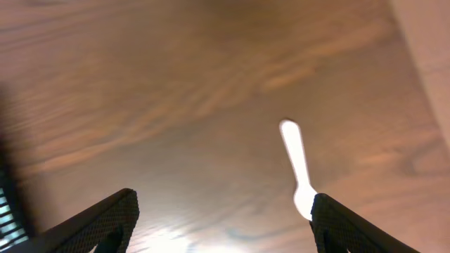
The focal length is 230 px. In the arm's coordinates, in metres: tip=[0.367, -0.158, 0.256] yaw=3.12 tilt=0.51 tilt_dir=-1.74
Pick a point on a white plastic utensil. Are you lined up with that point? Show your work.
White plastic utensil: pixel (305, 193)
Spot straight below the gripper: (209, 159)
Error right in the picture ≈ 0.155 m
Error up in the picture ≈ -0.055 m
Picture right, in the arm's axes = (cos(yaw), sin(yaw)) = (cos(3.12), sin(3.12)) = (-1.000, 0.022)
Picture up, in the arm's axes = (-sin(yaw), cos(yaw)) = (-0.022, -1.000)
Move = error right * picture right + error up * picture up = 0.155 * (-1.000, 0.022) + (-0.055) * (-0.022, -1.000) = (-0.154, 0.058) m
Goal = tip + move = (0.367, -0.158) + (-0.154, 0.058) = (0.213, -0.100) m
Distance to move = sqrt((-0.154)^2 + 0.058^2) = 0.165 m
Lined up (within 0.02 m)? 0.165 >= 0.02, so no
